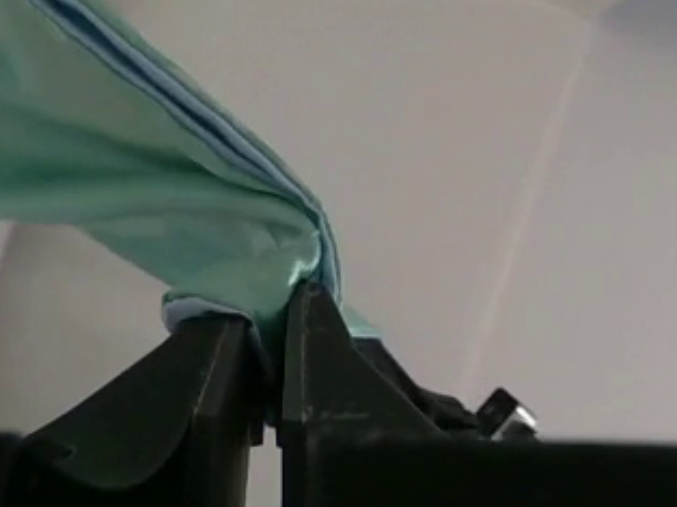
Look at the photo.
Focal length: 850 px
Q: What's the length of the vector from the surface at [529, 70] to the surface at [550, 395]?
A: Around 0.378 metres.
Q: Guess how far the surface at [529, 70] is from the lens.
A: Around 0.995 metres.
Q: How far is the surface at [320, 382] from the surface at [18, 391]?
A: Around 1.004 metres.
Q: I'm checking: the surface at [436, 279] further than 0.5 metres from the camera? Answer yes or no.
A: Yes.
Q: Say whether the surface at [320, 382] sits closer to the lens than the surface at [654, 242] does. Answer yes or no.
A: Yes.
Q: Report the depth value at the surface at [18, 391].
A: Around 1.011 metres.
